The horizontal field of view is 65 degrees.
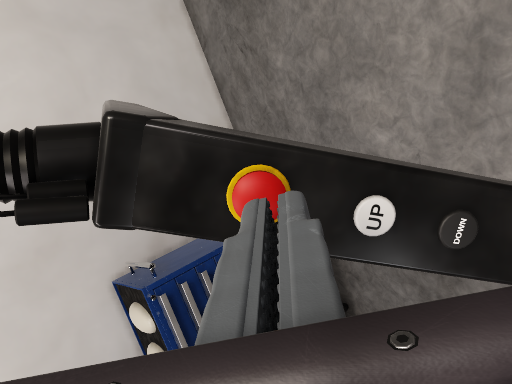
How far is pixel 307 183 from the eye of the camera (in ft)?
0.79

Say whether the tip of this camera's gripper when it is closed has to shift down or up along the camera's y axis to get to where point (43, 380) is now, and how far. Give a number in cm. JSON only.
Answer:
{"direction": "down", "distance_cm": 2.4}

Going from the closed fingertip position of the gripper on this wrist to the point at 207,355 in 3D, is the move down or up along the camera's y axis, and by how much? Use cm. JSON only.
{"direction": "down", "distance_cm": 1.7}

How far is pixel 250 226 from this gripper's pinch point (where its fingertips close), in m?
0.04

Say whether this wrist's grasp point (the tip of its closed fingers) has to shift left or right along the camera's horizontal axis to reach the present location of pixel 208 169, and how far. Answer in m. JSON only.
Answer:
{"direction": "left", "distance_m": 0.038}

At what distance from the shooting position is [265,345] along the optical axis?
71 millimetres

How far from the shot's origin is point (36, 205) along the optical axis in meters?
0.22

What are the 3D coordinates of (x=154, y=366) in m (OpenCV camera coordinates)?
(-0.018, 0.032, 0.074)

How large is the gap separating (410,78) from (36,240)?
1666mm

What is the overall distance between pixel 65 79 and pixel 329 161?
2.00 meters

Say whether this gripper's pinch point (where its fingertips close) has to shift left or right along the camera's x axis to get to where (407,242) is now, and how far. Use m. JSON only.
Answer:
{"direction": "right", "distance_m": 0.085}

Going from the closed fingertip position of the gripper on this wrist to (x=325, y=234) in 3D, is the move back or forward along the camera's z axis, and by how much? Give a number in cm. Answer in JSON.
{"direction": "forward", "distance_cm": 6.3}

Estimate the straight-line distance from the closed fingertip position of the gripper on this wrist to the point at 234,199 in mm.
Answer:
53

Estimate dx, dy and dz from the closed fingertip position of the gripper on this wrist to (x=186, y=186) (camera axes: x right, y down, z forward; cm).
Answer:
(-5.0, -1.6, 4.9)

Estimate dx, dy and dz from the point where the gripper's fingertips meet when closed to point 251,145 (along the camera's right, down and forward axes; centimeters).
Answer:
(-1.3, -3.9, 4.6)

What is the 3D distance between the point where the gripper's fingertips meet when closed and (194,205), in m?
0.07

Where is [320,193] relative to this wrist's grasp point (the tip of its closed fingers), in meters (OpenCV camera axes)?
(0.028, -0.012, 0.057)

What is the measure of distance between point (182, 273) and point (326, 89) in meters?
0.98

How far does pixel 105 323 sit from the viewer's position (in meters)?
1.89

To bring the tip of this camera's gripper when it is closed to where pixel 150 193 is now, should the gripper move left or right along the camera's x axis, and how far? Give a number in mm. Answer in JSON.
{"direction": "left", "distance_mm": 71}
